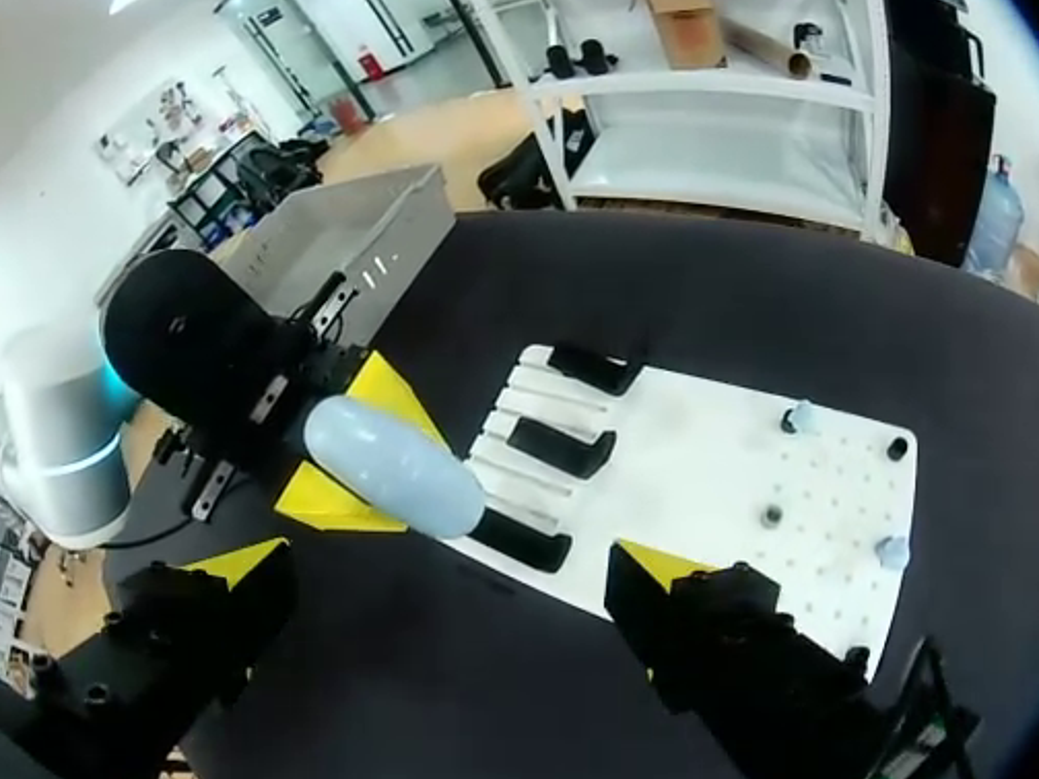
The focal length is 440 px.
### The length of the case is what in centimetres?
approximately 6 cm

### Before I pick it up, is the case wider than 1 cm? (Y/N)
Y

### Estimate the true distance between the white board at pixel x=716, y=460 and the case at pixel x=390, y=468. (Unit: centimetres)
approximately 20 cm

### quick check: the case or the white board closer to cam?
the case

